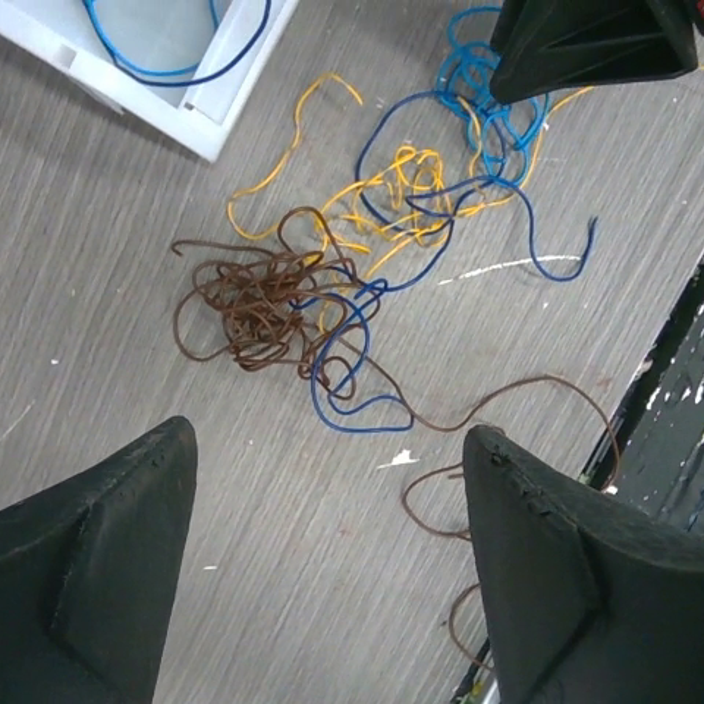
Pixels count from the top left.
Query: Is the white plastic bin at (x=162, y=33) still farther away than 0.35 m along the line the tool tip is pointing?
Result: No.
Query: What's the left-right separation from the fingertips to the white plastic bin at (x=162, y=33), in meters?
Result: Left 0.079 m.
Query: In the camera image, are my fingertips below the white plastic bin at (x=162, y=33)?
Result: Yes.
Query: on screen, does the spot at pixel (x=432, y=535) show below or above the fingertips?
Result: Below.
